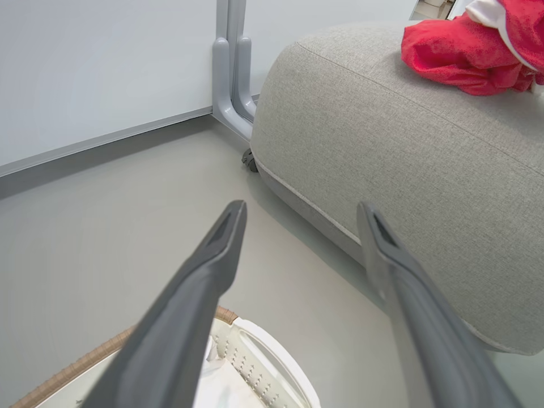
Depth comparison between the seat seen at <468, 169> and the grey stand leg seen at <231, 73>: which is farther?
It would be the grey stand leg.
